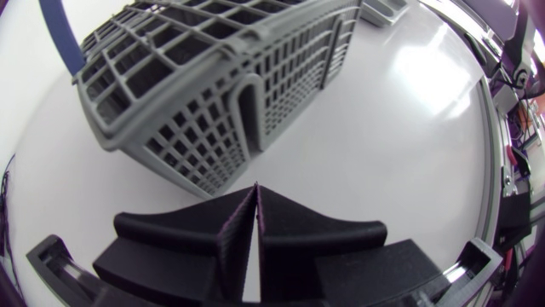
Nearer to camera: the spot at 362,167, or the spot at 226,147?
The spot at 226,147
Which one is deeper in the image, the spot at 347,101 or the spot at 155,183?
The spot at 347,101
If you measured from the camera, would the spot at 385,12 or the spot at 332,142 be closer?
The spot at 332,142
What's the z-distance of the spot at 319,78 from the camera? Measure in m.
0.173 metres
